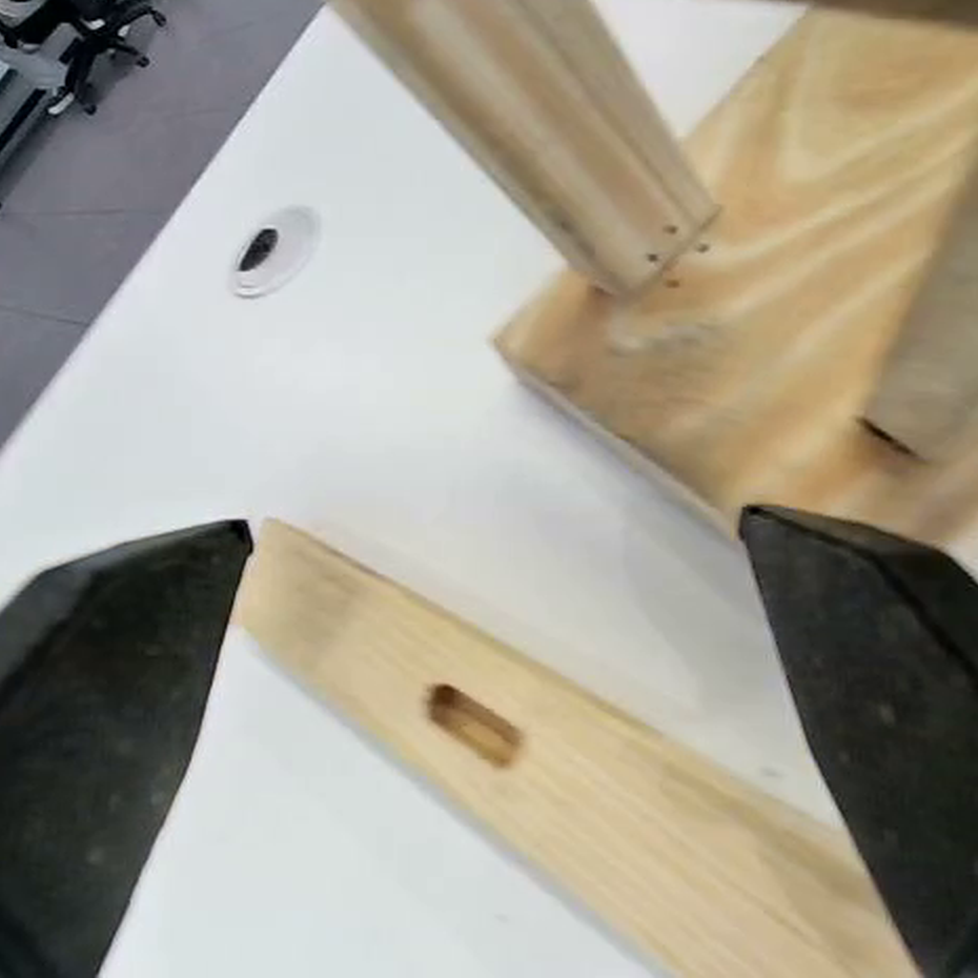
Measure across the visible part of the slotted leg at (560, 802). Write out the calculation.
True span ≈ 4.1 cm
Edges: (527, 862), (614, 708)
Span in pixels = √((614 − 527)² + (862 − 708)²) = 177 px
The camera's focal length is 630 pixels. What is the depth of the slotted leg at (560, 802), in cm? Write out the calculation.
Distance = focal length × true span ÷ span in pixels = 630 × 4.1 ÷ 177 = 14.6 cm
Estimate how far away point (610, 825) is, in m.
0.145
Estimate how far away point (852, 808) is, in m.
0.071
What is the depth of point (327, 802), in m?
0.196
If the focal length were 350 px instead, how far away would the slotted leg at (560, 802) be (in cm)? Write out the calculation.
Distance = focal length × true span ÷ span in pixels = 350 × 4.1 ÷ 177 = 8.1 cm
